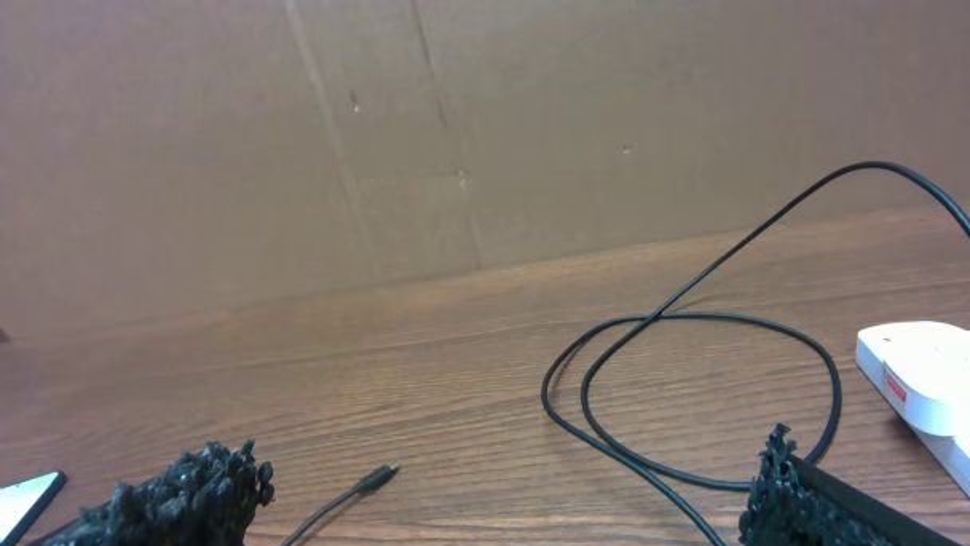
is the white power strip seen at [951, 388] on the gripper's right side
yep
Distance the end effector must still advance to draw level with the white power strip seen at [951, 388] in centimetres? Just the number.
14
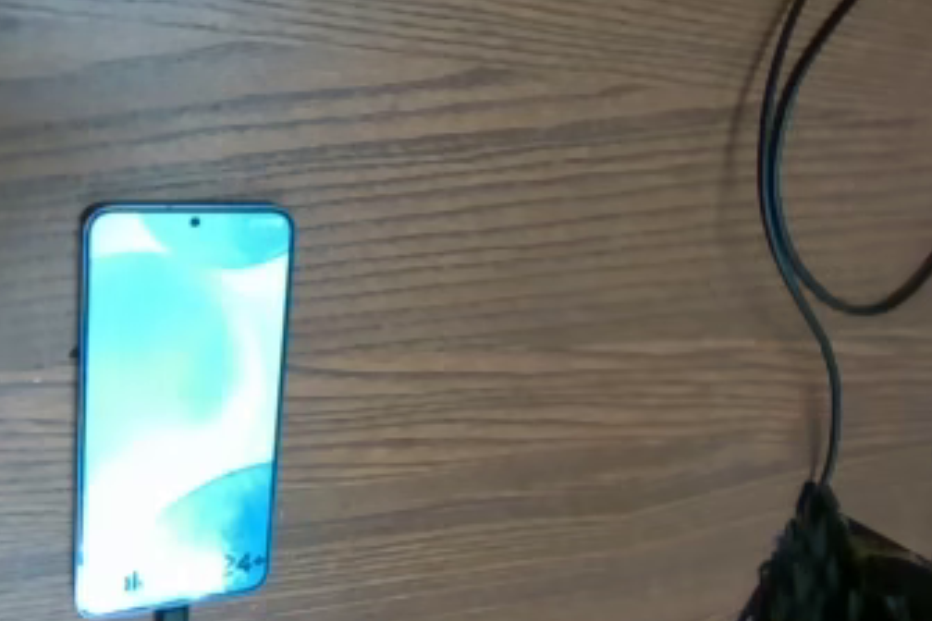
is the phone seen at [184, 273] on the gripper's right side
nope
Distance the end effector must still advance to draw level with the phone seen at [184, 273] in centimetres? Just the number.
21
